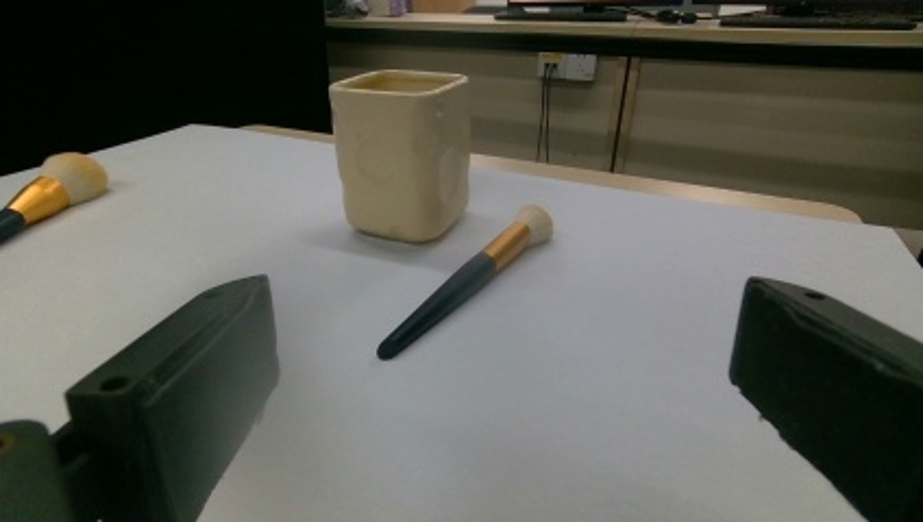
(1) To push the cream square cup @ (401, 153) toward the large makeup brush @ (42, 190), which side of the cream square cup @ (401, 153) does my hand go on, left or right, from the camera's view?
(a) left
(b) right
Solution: (b) right
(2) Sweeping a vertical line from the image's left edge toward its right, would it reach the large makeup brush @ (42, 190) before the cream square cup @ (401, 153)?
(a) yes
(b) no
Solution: (a) yes
